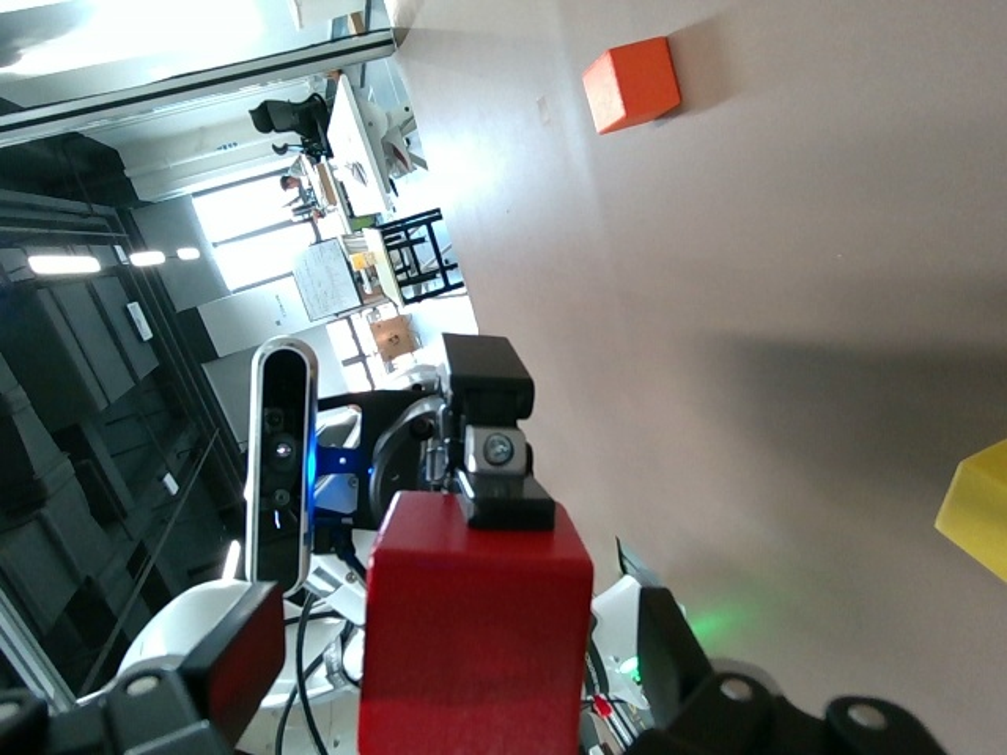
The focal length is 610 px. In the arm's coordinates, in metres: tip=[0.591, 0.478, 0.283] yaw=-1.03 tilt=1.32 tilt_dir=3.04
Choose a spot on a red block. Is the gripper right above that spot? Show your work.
Red block: at (477, 612)
Going straight down, the gripper lands at: (515, 579)
Error right in the picture ≈ 0.002 m
Error up in the picture ≈ -0.008 m
Picture right, in the arm's axes = (cos(yaw), sin(yaw)) = (cos(-1.03), sin(-1.03)) = (0.515, -0.857)
Picture up, in the arm's axes = (-sin(yaw), cos(yaw)) = (0.857, 0.515)
Move = error right × picture right + error up × picture up = 0.002 × (0.515, -0.857) + (-0.008) × (0.857, 0.515) = (-0.006, -0.006) m
Goal = tip + move = (0.591, 0.478) + (-0.006, -0.006) = (0.585, 0.472) m
Length of the move = √((-0.006)² + (-0.006)²) = 0.008 m
Lined up (within 0.02 m)? 0.008 < 0.02, so yes
